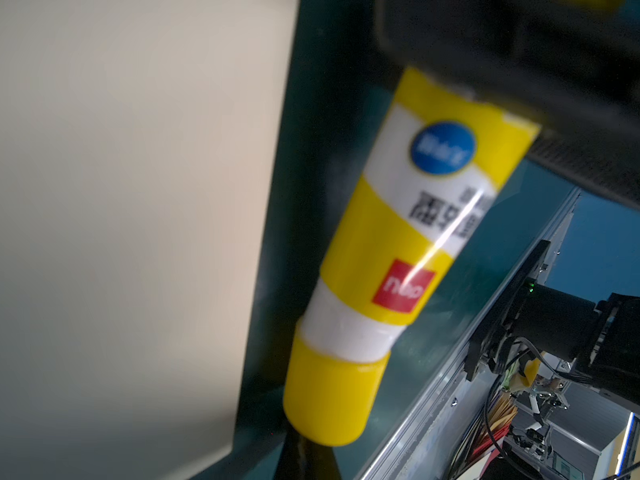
closer to viewer the surface at (461,399) vs the surface at (221,440): The surface at (221,440).
front-most of the surface at (282,416), the surface at (442,387): The surface at (282,416).
relative depth the surface at (261,360) wrt the surface at (22,36): 42 mm.
the surface at (5,420) distance from lens: 35 mm.
direct distance the surface at (461,399)–the surface at (5,420): 372 mm.
distance between the surface at (22,36) and the surface at (282,416): 96 mm.
